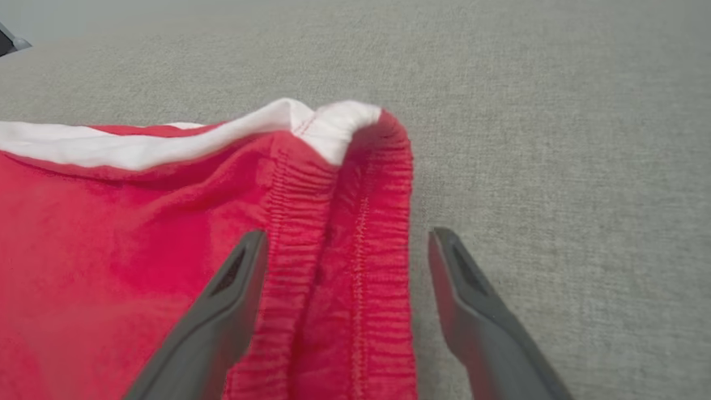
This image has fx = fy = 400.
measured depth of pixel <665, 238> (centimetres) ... 12
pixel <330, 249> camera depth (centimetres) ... 12
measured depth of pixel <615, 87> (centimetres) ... 16
